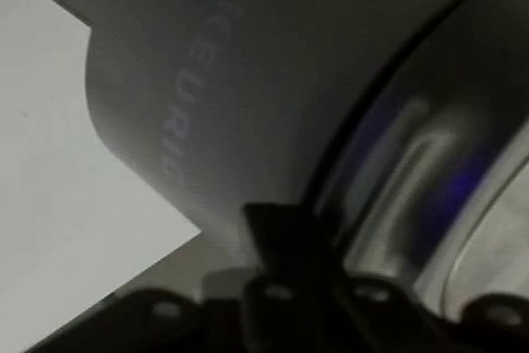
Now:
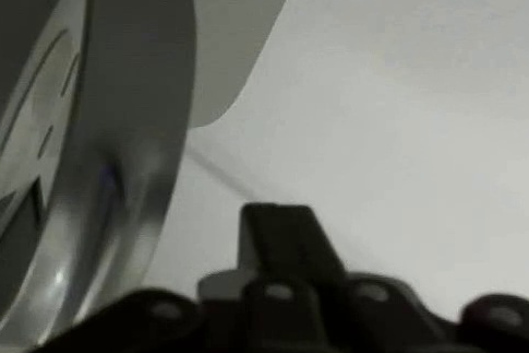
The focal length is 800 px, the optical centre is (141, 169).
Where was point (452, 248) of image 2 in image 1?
out of view
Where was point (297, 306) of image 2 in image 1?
on the gripper
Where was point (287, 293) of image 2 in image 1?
on the gripper
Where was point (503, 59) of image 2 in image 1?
out of view
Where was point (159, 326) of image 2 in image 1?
on the gripper
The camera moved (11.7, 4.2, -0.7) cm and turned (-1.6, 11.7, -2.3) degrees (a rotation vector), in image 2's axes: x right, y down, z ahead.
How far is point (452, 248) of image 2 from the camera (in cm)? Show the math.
Same point in image 1: out of view, so can't triangulate
Depth by eye ≈ 63.3 cm
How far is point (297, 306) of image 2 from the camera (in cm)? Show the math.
Same point in image 1: it moves with the camera, so can't triangulate
Depth by eye ≈ 12.4 cm
